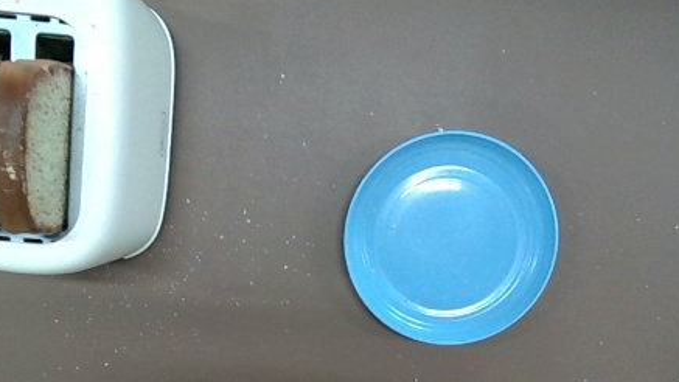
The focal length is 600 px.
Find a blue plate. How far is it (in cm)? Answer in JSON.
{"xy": [452, 218], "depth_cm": 56.9}
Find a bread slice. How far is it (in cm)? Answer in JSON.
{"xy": [30, 97], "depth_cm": 32.9}
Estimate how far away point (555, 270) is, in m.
0.586
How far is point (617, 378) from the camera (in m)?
0.604
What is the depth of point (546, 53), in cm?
55.8
